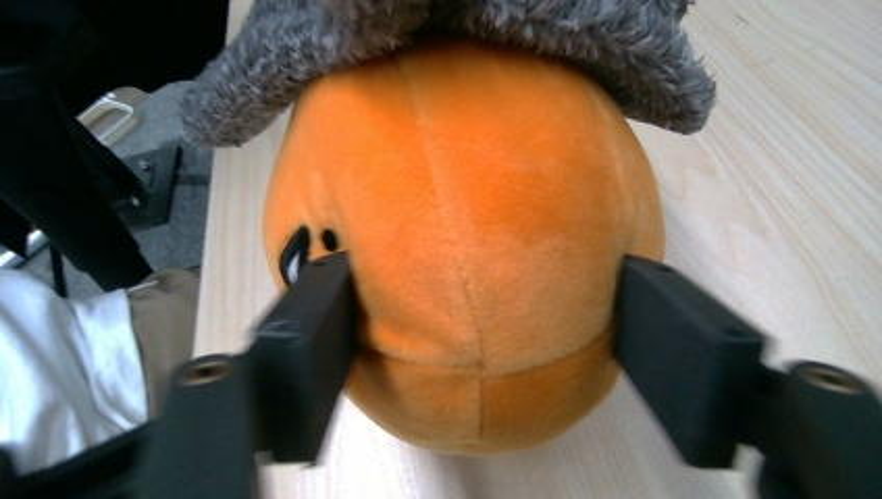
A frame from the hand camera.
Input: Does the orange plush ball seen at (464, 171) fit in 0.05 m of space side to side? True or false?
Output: false
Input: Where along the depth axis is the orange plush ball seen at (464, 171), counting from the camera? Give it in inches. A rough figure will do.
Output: 3 in
